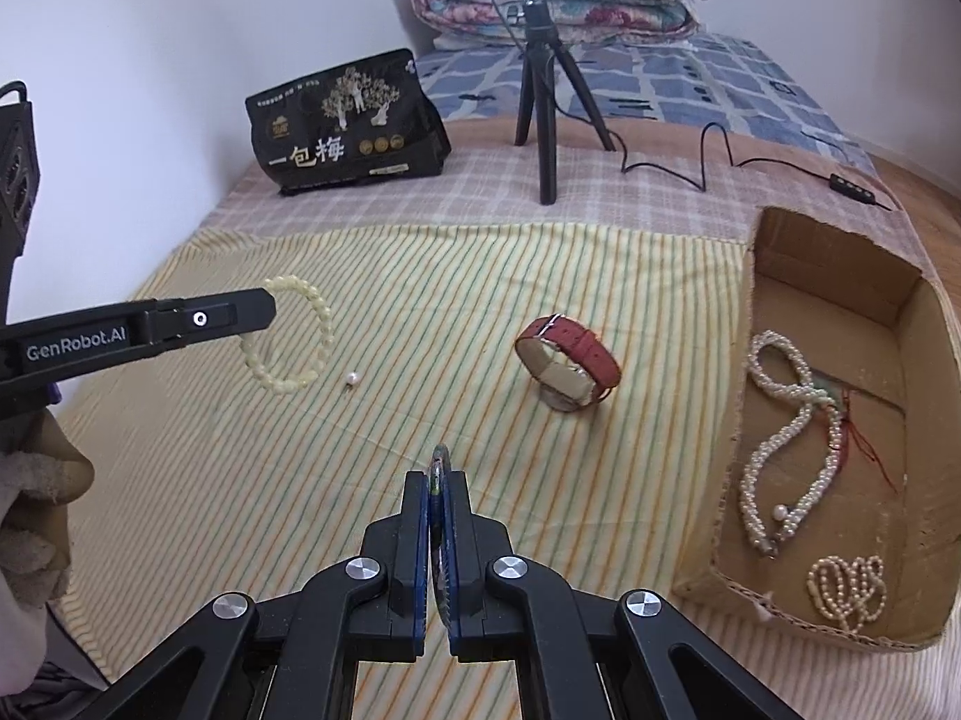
**Question:** For a loop over y counting down from height-1 in top-left-origin pixel coordinates, which is reached first, the tripod seen at (x=546, y=49) or the red watch seen at (x=573, y=383)?
Options: the red watch | the tripod
**Answer:** the red watch

**Question:** A vertical line starts at the photo's centre and slides sideways. To cross the cardboard box seen at (x=797, y=273) before reaching a side edge, which way should it slide, right or left?
Options: left | right
**Answer:** right

**Question:** After turning the picture upside down, would the red watch seen at (x=573, y=383) end up nearer the top edge than the tripod seen at (x=546, y=49)?
Options: no | yes
**Answer:** yes

